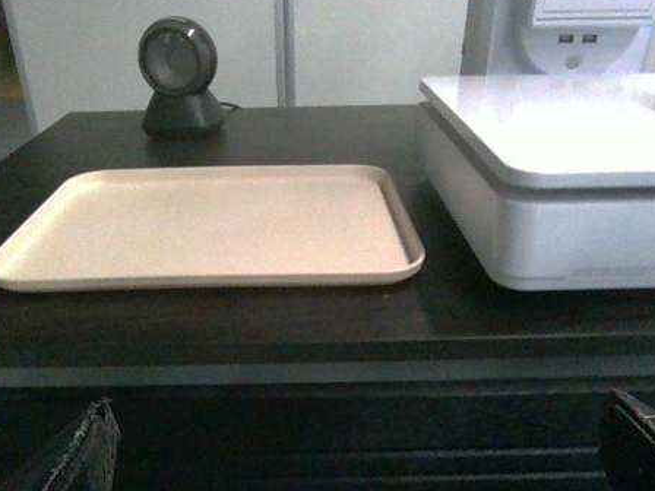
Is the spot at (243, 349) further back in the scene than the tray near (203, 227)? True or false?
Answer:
False
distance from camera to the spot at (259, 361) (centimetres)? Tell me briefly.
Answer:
Measured from the camera, the spot at (259, 361) is 33.5 cm away.
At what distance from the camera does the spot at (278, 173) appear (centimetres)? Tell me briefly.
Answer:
The z-distance from the camera to the spot at (278, 173) is 57.9 cm.
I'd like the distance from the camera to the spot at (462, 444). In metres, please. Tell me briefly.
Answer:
Seen from the camera, the spot at (462, 444) lies at a depth of 0.361 m.
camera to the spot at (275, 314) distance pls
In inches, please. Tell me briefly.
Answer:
The range from the camera to the spot at (275, 314) is 14.2 in.
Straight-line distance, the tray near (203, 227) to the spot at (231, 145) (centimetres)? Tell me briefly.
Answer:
As the crow flies, the tray near (203, 227) to the spot at (231, 145) is 23.7 cm.
